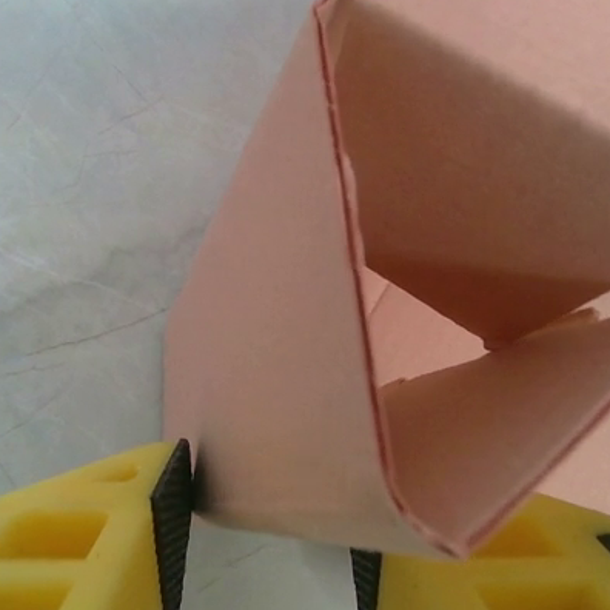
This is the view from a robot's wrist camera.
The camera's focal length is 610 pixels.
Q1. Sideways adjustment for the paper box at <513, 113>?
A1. 2.7 cm to the right

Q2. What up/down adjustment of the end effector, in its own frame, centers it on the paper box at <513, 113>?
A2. 5.6 cm up

